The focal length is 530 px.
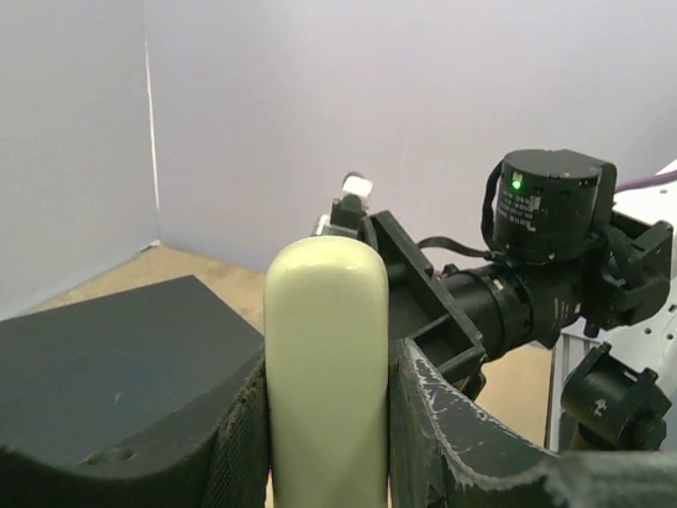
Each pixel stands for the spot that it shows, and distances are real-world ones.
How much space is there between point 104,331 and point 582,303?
1.794ft

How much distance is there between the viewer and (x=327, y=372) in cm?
11.5

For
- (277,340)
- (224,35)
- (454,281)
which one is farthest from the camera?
(224,35)

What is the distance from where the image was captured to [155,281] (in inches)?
34.87

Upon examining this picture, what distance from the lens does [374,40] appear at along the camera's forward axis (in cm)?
74.2

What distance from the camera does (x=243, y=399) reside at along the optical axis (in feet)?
0.336

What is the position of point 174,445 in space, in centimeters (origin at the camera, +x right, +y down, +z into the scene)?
(-2.4, 2.8, 8.0)

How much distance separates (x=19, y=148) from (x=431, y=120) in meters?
0.562

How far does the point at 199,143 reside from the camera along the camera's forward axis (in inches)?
36.34

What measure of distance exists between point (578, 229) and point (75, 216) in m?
0.772

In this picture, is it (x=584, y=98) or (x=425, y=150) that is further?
(x=425, y=150)

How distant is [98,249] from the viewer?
0.902m

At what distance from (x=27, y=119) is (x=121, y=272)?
276mm

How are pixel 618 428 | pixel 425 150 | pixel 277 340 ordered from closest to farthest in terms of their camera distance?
pixel 277 340
pixel 618 428
pixel 425 150

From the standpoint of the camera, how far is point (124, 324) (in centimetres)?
67.2

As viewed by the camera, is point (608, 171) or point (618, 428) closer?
point (608, 171)

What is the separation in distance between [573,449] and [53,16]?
2.751 feet

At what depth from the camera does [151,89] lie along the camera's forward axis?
925mm

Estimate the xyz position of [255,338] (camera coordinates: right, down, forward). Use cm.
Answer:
(-10.3, 10.5, 66.6)

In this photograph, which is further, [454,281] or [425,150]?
[425,150]

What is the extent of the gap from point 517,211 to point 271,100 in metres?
0.613

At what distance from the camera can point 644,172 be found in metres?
0.658

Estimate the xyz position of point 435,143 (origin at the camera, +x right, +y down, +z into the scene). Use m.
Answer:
(0.140, -0.158, 0.758)
